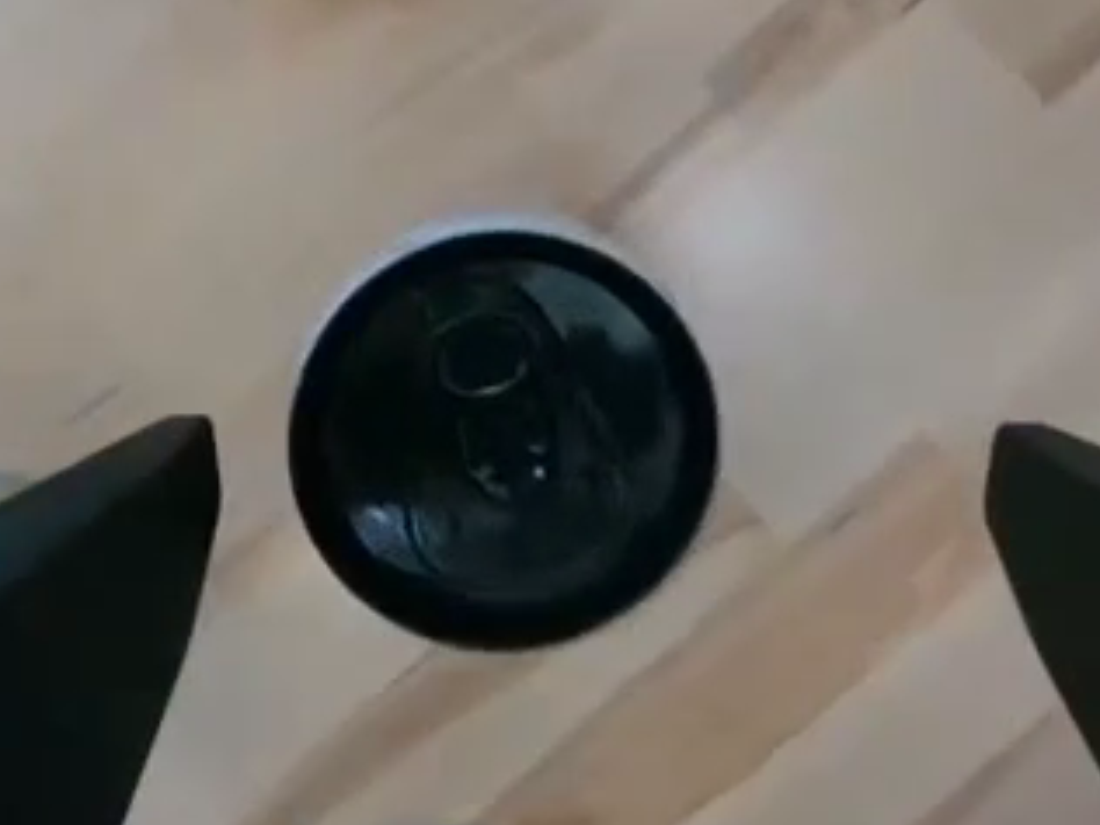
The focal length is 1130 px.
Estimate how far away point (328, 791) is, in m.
0.31
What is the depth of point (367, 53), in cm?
28.6
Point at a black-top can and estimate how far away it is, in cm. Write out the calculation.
Position in the image: (503, 436)
Edges: (351, 288), (654, 591)
Apparent span = √((654 − 351)² + (591 − 288)²) = 429 px
True span ≈ 5.4 cm
Depth = focal length × true span ÷ apparent span = 1130 × 5.4 ÷ 429 = 14.2 cm
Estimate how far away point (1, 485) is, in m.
0.28
